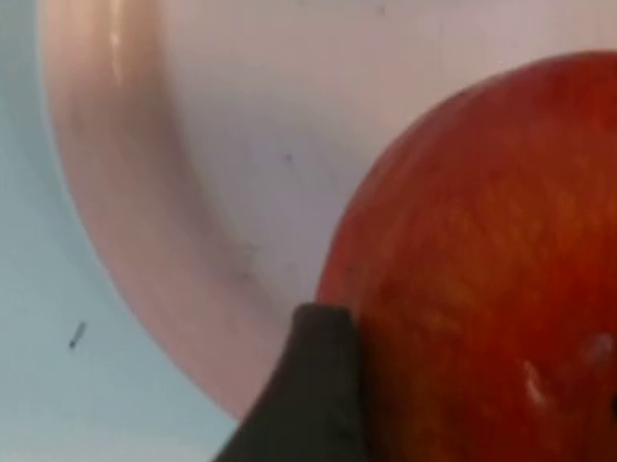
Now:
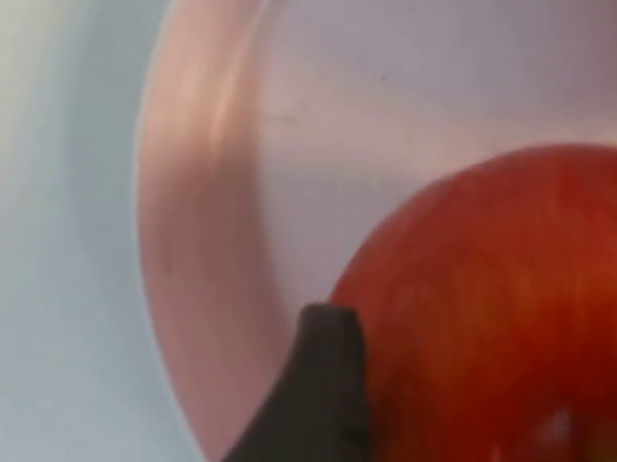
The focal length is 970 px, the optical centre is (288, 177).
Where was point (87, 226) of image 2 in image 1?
[2, 96]
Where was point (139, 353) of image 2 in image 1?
[61, 213]
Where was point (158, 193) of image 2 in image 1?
[63, 60]
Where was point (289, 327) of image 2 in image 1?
[199, 182]
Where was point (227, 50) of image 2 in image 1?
out of view
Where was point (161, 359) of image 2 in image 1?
[77, 215]
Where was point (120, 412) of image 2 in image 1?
[47, 269]
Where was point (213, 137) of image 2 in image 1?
[114, 4]
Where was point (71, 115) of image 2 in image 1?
out of view
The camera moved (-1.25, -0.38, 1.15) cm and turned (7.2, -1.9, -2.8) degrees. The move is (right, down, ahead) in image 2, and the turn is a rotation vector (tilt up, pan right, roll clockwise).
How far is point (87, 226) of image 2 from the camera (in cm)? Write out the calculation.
In image 1: (2, 96)
Lens distortion: small
Corrected for the turn = (2, 96) rotated by (-7.2, 1.9, 2.8) degrees = (39, 205)
Disparity in x = 39 − 87 = -48 px
Pixels from centre = 39 − 288 = -249 px
Depth = (focal length × move right − pixels from centre × move ahead) ÷ disparity = (970 × (-1.25) − (-249) × 1.15) ÷ (-48) = (-1212.5 − (-286.35)) ÷ (-48) = -926.15 ÷ (-48) = 19.3 cm
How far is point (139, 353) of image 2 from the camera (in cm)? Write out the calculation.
In image 1: (61, 213)
Lens distortion: small
Corrected for the turn = (61, 213) rotated by (-7.2, 1.9, 2.8) degrees = (88, 325)
Disparity in x = 88 − 139 = -51 px
Pixels from centre = 88 − 288 = -200 px
Depth = (focal length × move right − pixels from centre × move ahead) ÷ disparity = (970 × (-1.25) − (-200) × 1.15) ÷ (-51) = (-1212.5 − (-230)) ÷ (-51) = -982.5 ÷ (-51) = 19.3 cm
